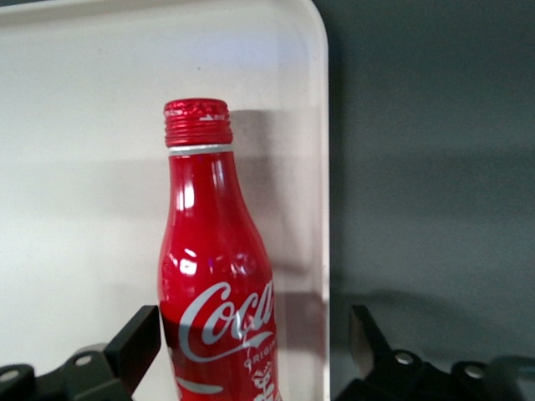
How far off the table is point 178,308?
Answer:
5.8 centimetres
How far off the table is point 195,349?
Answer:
5.8 centimetres
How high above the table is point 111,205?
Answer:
0.0 centimetres
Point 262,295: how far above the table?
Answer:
4.3 centimetres
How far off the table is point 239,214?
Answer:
3.8 centimetres
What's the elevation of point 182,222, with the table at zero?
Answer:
4.9 centimetres
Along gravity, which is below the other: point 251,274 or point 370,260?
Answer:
Point 370,260
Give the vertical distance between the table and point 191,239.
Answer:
5.2 centimetres
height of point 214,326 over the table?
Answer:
5.6 centimetres
